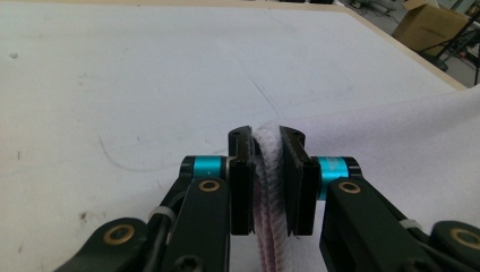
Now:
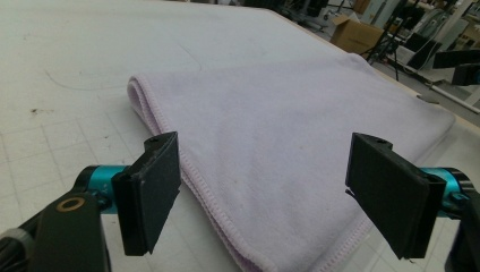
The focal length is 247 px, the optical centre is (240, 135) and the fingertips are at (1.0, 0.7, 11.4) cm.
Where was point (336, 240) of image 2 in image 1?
out of view
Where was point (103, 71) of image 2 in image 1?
[164, 135]
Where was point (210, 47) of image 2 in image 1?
[286, 80]
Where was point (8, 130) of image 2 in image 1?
[51, 258]
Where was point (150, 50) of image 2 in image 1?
[217, 92]
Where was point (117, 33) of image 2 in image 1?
[180, 65]
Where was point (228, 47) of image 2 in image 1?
[307, 79]
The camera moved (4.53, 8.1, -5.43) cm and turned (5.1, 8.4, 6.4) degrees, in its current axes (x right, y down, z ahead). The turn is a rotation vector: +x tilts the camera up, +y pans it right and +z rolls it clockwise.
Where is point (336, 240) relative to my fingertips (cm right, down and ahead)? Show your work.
Same point in image 1: out of view, so can't triangulate
Depth by eye ≈ 14.9 cm
Right of the camera = (x − centre x) × depth / focal length = (336 − 240) × 14.9 / 247 = 5.8 cm
Down from the camera = (y − centre y) × depth / focal length = (240 − 135) × 14.9 / 247 = 6.3 cm
Offset = (right, down, depth) − fingertips = (5.8, 6.3, 14.9) − (1.0, 0.7, 11.4) = (4.8, 5.6, 3.5) cm
Is that point where the fingertips would close? no
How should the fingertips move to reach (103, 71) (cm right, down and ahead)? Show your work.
Same point in image 1: (164, 135)
Lens distortion: small
With the camera's turn undone = (164, 135) rotated by (-5.1, -8.4, -6.4) degrees = (123, 169)
Shift in y = 169 − 71 = 98 px
Pixels from centre = 169 − 135 = 34 px
Depth = (focal length × move down − pixels from centre × move ahead) / shift = (247 × 8.1 − 34 × (-5.43)) / 98 = (2000.7 − (-184.62)) / 98 = 2185.32 / 98 = 22.3 cm
Right of the camera = (x − centre x) × depth / focal length = (103 − 240) × 22.3 / 247 = -12.4 cm
Down from the camera = (y − centre y) × depth / focal length = (71 − 135) × 22.3 / 247 = -5.8 cm
Offset = (right, down, depth) − fingertips = (-12.4, -5.8, 22.3) − (1.0, 0.7, 11.4) = (-13.4, -6.5, 10.9) cm
Is that point where the fingertips would close? no
